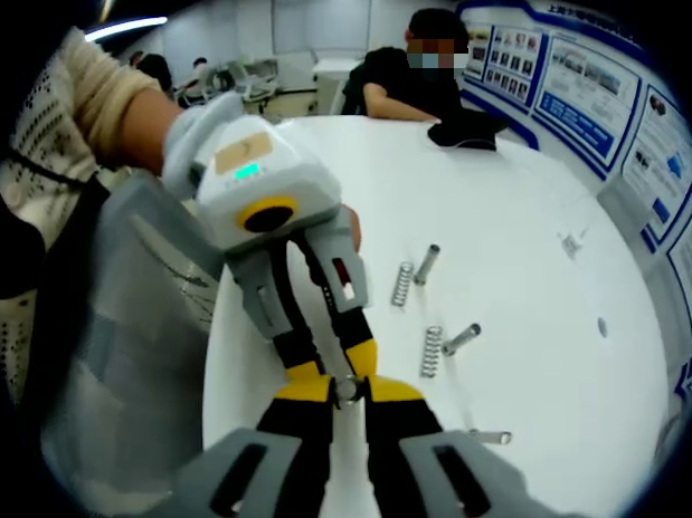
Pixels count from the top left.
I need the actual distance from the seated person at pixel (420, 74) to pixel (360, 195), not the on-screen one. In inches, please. 24.4
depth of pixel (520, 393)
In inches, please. 6.8
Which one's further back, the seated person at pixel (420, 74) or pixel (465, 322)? seated person at pixel (420, 74)
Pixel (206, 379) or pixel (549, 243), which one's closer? pixel (206, 379)
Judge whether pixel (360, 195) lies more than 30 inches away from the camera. no
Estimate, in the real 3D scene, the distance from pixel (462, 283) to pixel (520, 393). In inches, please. 6.1
